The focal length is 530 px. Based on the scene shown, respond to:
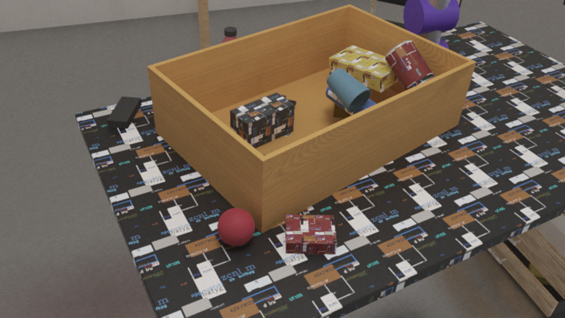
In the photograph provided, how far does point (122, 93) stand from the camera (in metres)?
2.834

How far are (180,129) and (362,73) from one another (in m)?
0.473

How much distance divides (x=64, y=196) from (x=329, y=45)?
1361mm

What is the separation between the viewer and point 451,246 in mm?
964

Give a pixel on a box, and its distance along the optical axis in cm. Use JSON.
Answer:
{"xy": [364, 67], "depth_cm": 128.8}

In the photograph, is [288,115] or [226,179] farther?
[288,115]

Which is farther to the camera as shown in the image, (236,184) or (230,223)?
(236,184)

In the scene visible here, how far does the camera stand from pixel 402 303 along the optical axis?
1824 millimetres

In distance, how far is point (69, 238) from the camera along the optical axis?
2.002m

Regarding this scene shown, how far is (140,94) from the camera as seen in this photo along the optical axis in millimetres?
2836

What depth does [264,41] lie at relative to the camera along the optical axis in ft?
4.164

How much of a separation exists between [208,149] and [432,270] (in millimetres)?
471

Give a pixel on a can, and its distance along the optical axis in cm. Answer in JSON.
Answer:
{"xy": [408, 65], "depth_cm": 120.5}

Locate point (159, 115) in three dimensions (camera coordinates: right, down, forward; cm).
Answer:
(-26.9, -9.6, 115.2)

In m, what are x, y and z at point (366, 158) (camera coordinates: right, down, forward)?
(0.173, -0.002, 1.079)

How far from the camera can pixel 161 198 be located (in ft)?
3.402

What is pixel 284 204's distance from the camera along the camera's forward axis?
970 mm

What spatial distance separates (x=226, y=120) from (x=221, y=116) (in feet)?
0.075

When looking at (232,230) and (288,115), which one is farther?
(288,115)

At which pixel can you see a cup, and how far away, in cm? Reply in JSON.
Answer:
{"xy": [348, 89], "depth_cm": 111.5}
